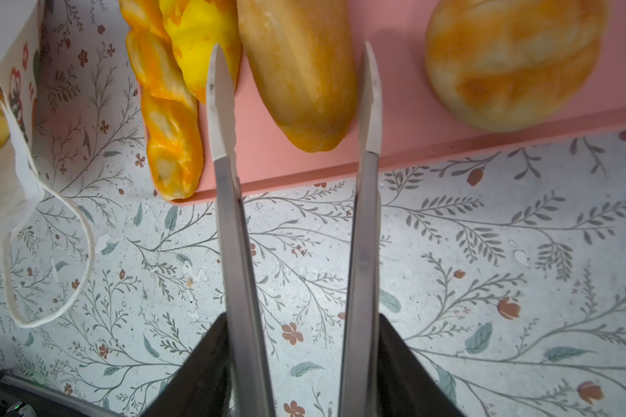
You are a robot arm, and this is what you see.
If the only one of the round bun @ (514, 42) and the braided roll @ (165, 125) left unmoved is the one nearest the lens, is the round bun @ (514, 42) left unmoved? yes
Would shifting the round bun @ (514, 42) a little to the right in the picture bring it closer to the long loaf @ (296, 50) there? no
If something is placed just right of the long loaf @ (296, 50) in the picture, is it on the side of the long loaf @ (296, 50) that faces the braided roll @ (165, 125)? no
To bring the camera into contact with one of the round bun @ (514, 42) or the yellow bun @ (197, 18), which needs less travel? the round bun
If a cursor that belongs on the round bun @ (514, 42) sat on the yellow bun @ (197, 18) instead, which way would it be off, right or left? left
